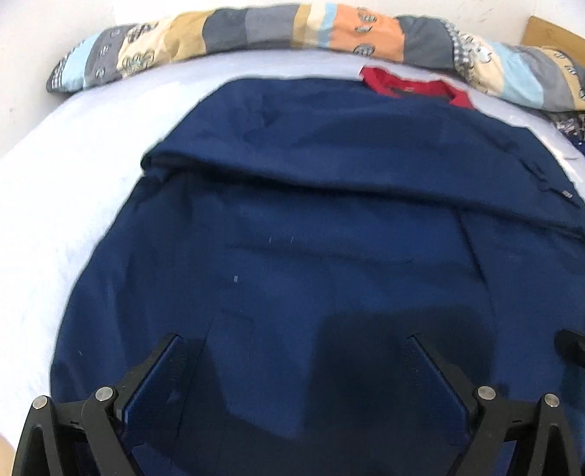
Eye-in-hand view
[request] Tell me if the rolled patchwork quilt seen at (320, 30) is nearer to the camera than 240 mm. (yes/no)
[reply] no
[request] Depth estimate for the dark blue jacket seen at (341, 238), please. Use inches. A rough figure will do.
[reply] The depth is 6 in.
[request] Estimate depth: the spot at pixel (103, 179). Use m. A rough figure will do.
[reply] Approximately 0.23 m.
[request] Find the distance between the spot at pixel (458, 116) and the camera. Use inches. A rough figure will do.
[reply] Roughly 9 in from the viewpoint.
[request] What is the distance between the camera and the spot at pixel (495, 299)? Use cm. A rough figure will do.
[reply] That's 13 cm.
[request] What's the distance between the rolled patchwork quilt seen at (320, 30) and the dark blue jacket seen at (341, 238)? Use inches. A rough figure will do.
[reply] Around 23 in.
